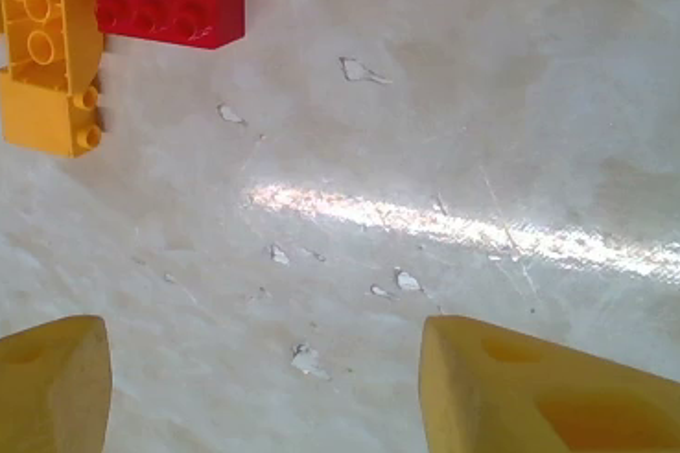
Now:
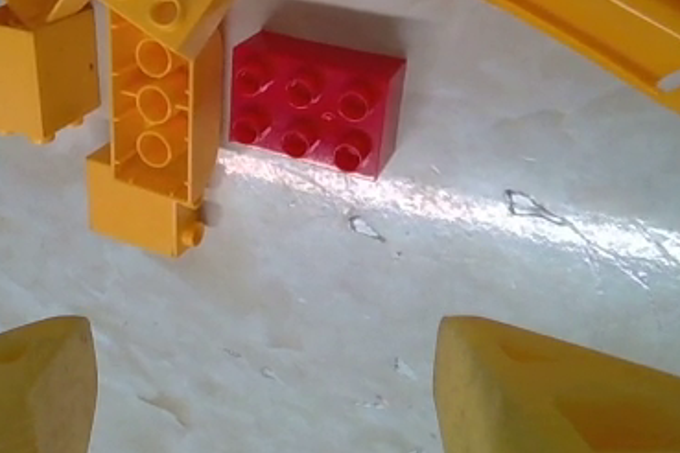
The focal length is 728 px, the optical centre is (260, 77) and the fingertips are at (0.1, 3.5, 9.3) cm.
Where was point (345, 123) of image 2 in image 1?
out of view
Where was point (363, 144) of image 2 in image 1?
[198, 15]
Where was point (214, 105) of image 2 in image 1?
[89, 2]
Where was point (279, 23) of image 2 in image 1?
out of view
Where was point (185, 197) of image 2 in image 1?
[67, 90]
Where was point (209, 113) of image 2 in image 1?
[85, 9]
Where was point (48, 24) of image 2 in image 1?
out of view
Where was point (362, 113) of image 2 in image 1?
out of view
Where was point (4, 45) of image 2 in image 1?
out of view
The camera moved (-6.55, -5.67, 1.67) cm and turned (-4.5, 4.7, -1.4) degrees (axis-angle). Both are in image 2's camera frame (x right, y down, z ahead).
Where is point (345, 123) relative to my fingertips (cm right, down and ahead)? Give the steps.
Match in image 1: out of view, so can't triangulate
Depth ≈ 20.6 cm
Right of the camera = (x - centre x) × depth / focal length = (345 - 260) × 20.6 / 728 = 2.4 cm
Down from the camera = (y - centre y) × depth / focal length = (123 - 77) × 20.6 / 728 = 1.3 cm
From the fingertips = (right, down, depth) - fingertips = (2.4, 1.3, 20.6) - (0.1, 3.5, 9.3) = (2.3, -2.2, 11.3) cm
Would closing now pinch that exact spot? no
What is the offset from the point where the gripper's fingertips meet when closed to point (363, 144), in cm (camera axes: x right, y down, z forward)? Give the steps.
Match in image 1: (198, 15)
Lens distortion: small
Corrected for the turn = (198, 15) rotated by (4.5, -4.7, 1.4) degrees = (139, -46)
Disparity in x = 139 - 363 = -224 px
Pixels from centre = 139 - 260 = -121 px
Depth = (focal length × move right - pixels from centre × move ahead) / disparity = (728 × (-6.55) - (-121) × 1.67) / (-224) = (-4768.4 - (-202.07)) / (-224) = -4566.33 / (-224) = 20.4 cm
Right of the camera = (x - centre x) × depth / focal length = (363 - 260) × 20.4 / 728 = 2.9 cm
Down from the camera = (y - centre y) × depth / focal length = (144 - 77) × 20.4 / 728 = 1.9 cm
From the fingertips = (right, down, depth) - fingertips = (2.9, 1.9, 20.4) - (0.1, 3.5, 9.3) = (2.8, -1.6, 11.1) cm
Would closing now pinch that exact spot? no
